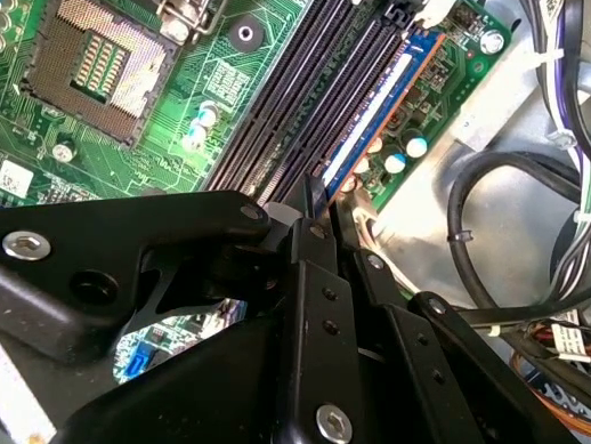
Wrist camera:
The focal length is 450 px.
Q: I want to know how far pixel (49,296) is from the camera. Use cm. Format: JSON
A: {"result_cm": 6.4}
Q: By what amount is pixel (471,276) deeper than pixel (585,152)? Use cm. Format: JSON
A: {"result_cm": 4.5}
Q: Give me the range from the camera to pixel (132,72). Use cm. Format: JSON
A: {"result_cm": 15.8}
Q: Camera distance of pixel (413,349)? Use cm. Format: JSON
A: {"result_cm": 8.6}
